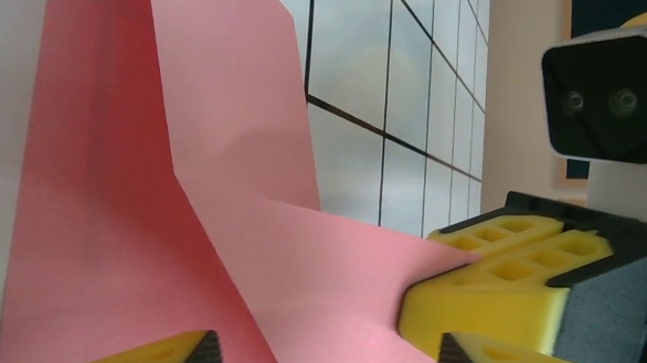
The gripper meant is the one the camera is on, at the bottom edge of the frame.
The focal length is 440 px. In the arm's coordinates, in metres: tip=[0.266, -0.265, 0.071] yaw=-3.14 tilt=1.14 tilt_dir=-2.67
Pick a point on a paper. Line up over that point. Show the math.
Paper: pixel (116, 269)
Going straight down, the gripper lands at: (283, 341)
Error right in the image ≈ -0.005 m
Error up in the image ≈ 0.013 m
Image right, in the arm's axes = (cos(yaw), sin(yaw)) = (cos(-3.14), sin(-3.14)) = (-1.000, -0.002)
Image up, in the arm's axes = (-sin(yaw), cos(yaw)) = (0.002, -1.000)
Move = error right · image right + error up · image up = -0.005 · (-1.000, -0.002) + 0.013 · (0.002, -1.000) = (0.005, -0.013) m
Goal = tip + move = (0.266, -0.265) + (0.005, -0.013) = (0.271, -0.278) m
Length of the move = √(0.005² + (-0.013)²) = 0.014 m
Lined up to begin with (within 0.02 m)? 0.014 < 0.02, so yes
